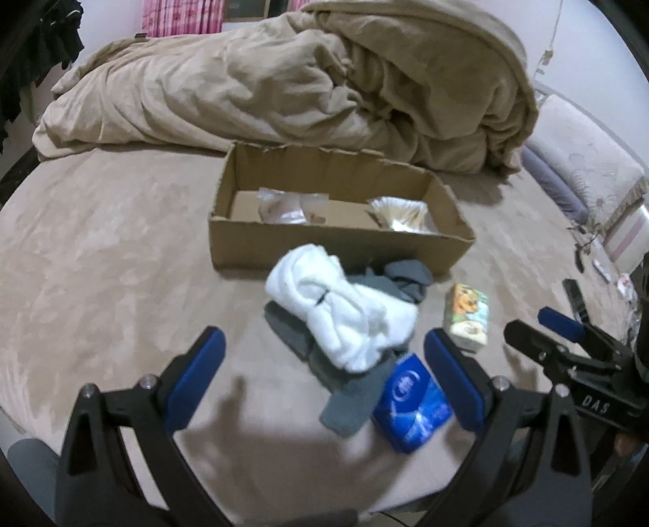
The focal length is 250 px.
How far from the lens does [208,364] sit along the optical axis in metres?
0.09

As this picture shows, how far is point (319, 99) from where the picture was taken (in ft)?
1.00

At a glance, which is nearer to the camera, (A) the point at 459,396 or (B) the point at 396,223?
(A) the point at 459,396

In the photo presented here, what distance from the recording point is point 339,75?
31.7 centimetres

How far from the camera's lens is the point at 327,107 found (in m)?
0.32

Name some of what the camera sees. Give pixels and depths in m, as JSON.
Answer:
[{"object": "cotton swab pack", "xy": [404, 215], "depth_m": 0.267}, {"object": "cartoon tissue pack", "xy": [467, 320], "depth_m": 0.205}, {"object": "crumpled beige duvet", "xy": [284, 81], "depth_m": 0.277}, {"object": "open cardboard box", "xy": [338, 238], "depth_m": 0.193}, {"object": "blue packet", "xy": [412, 401], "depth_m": 0.165}]

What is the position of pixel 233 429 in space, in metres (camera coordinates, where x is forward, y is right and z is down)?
(0.140, -0.064, 0.119)

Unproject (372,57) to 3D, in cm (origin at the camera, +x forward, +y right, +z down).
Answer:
(29.6, 8.1, -33.1)

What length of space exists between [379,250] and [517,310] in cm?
23.1

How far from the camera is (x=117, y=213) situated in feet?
0.76

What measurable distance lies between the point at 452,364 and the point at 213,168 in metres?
0.36

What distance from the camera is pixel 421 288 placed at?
22.2 centimetres

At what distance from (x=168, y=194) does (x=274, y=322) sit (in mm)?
222

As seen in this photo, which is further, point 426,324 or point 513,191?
point 513,191

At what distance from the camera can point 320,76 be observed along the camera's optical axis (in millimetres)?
291

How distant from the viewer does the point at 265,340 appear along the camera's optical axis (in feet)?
0.61

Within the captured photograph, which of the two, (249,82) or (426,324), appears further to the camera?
(249,82)

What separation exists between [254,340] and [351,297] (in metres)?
0.09
